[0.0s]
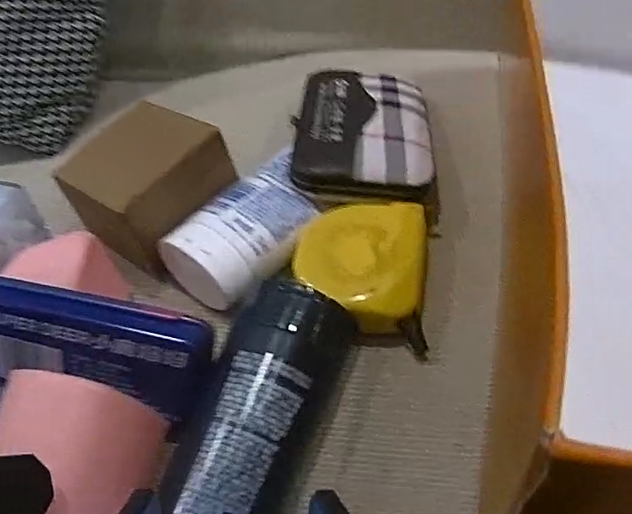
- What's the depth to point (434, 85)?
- 34 cm
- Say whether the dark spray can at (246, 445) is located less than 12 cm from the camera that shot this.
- no
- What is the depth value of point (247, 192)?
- 25 cm
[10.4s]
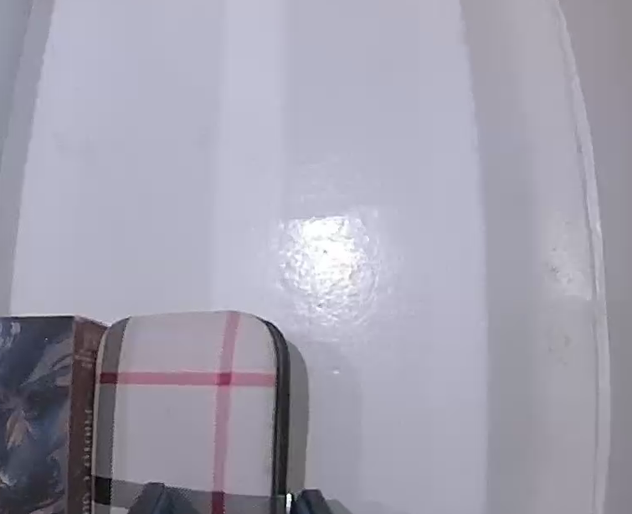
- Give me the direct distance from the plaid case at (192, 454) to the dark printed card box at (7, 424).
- 5 cm
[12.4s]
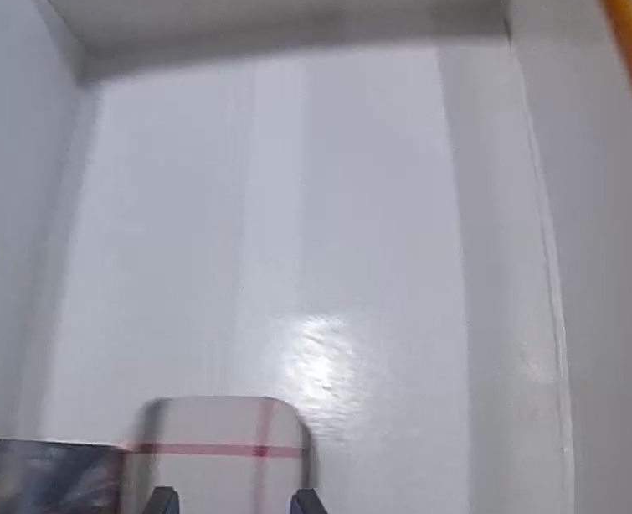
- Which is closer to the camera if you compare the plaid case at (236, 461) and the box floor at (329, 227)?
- the plaid case
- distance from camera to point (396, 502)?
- 18 cm
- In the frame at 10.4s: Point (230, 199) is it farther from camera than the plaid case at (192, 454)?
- yes
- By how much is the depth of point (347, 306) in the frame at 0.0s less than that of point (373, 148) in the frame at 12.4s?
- 4 cm
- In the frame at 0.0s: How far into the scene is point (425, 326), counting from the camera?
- 24 cm
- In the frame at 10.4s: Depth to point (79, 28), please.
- 21 cm
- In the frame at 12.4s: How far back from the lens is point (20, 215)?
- 23 cm
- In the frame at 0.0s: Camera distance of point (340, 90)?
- 28 cm
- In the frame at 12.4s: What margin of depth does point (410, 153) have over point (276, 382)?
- 4 cm
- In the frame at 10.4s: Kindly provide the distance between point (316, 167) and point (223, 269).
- 4 cm
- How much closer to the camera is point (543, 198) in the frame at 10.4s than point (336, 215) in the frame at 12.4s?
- 7 cm
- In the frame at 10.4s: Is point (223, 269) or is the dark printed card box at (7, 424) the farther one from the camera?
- point (223, 269)
